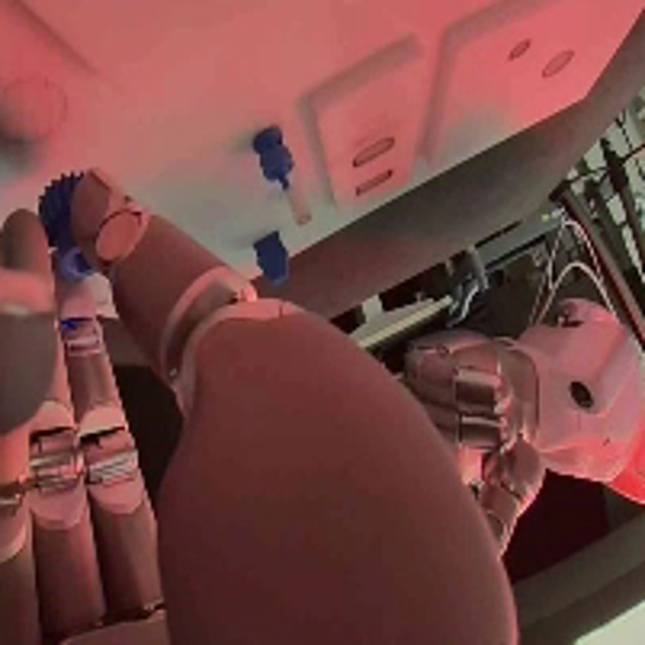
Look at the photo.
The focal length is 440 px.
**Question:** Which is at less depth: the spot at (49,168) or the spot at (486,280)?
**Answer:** The spot at (49,168)

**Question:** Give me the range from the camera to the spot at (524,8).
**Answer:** 170 millimetres

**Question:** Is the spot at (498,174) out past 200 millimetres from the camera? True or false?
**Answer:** True

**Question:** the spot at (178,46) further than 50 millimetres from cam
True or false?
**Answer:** True

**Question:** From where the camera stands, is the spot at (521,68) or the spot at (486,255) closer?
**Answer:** The spot at (521,68)

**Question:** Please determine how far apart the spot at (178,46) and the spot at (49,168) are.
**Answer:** 58 millimetres

